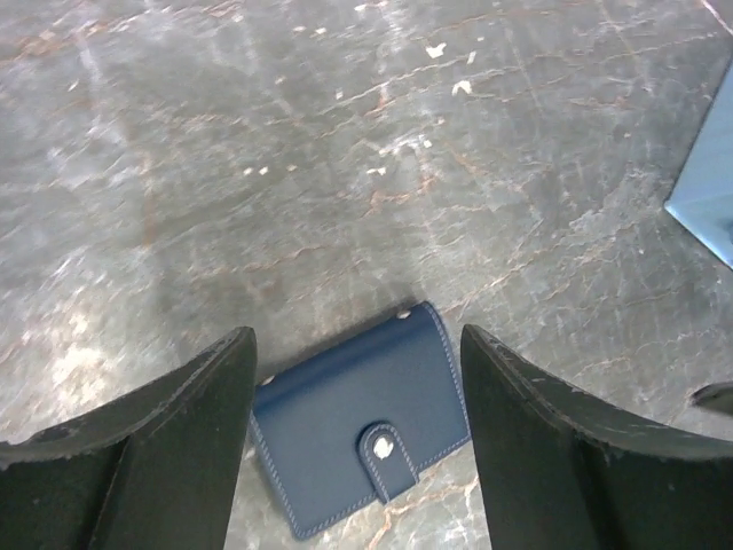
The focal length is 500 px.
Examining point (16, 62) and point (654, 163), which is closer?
point (16, 62)

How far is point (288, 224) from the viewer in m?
0.238

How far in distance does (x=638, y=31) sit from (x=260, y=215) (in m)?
0.281

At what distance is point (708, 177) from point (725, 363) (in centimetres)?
13.7

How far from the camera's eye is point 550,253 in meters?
0.296

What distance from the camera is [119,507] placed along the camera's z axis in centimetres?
6.5

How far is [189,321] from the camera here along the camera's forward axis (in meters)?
0.221

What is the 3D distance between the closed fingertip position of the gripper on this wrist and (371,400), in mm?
94

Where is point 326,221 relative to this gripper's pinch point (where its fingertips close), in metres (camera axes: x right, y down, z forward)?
(-0.017, -0.045, 0.096)

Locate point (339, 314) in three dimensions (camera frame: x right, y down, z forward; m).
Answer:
(-0.014, 0.020, 0.247)

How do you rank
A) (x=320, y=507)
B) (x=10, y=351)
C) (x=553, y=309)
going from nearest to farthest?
(x=10, y=351) → (x=320, y=507) → (x=553, y=309)

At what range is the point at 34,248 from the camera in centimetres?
20.0

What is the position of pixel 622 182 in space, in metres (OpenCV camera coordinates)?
(0.165, -0.059, 0.318)

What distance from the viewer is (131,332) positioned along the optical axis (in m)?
0.213

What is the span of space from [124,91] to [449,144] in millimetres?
162

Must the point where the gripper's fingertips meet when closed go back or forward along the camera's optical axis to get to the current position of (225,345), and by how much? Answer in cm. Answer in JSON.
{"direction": "back", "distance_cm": 2.3}

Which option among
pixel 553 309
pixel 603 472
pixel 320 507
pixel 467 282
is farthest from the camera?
pixel 553 309

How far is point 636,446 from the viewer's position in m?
0.063

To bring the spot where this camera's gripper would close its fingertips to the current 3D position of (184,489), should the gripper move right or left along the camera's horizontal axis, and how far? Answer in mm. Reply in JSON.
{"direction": "left", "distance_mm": 30}

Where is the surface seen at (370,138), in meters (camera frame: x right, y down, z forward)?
(0.002, -0.070, 0.255)

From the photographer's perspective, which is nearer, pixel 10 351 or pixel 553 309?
pixel 10 351

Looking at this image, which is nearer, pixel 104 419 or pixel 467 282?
pixel 104 419

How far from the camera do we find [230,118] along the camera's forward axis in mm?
230

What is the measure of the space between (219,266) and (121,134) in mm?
70

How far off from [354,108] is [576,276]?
0.167 meters

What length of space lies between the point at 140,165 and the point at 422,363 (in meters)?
0.159

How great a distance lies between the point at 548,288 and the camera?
11.60 inches
